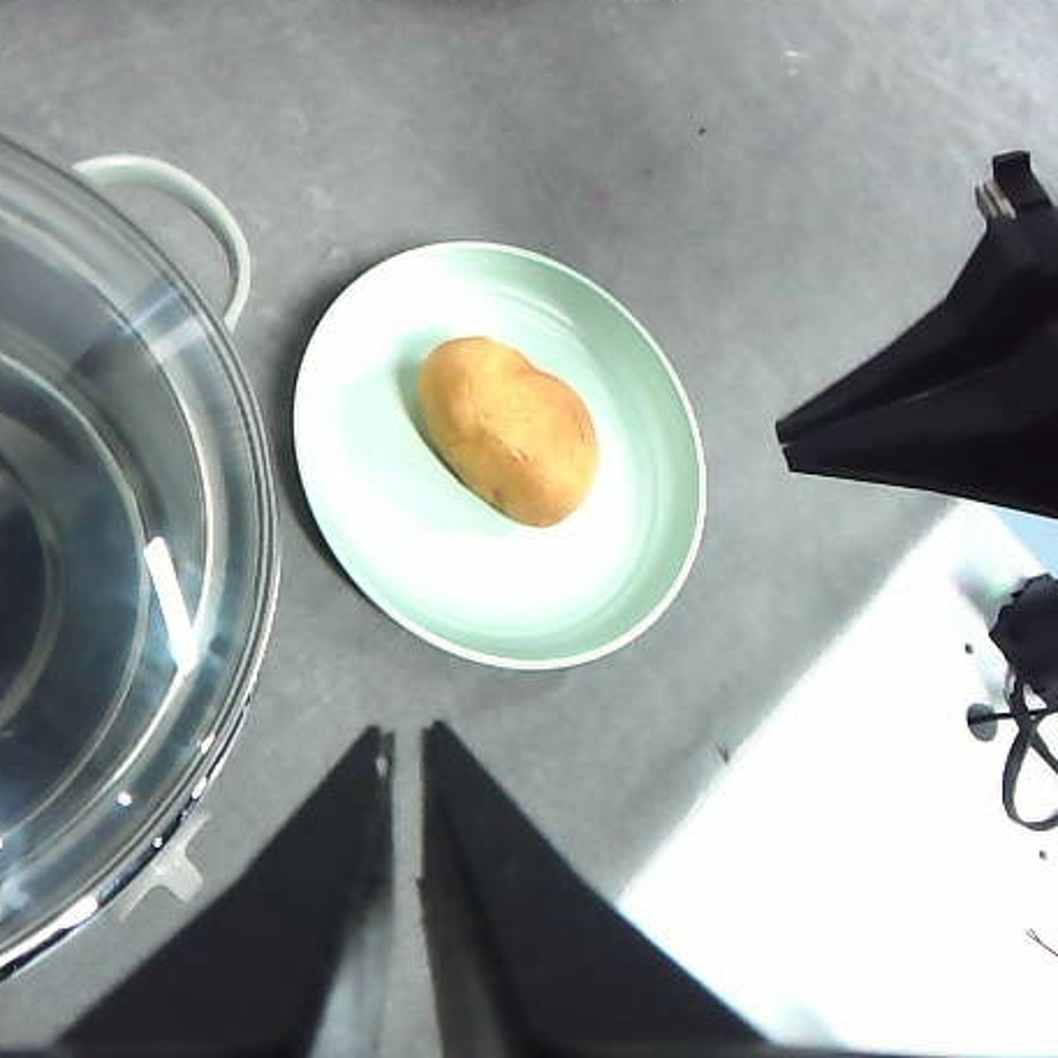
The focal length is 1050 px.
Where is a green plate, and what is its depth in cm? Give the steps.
Location: (371, 517)
Opposite edges: (340, 296), (658, 614)
Size in the image = √((658 − 340)² + (614 − 296)²) = 450 px
True size ≈ 20.2 cm
Depth = focal length × true size ÷ size in the image = 1050 × 20.2 ÷ 450 = 47.1 cm
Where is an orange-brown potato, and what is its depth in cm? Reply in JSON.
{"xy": [508, 429], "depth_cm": 44.9}
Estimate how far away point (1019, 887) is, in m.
0.519
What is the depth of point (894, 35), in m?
0.698
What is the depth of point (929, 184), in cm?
66.4
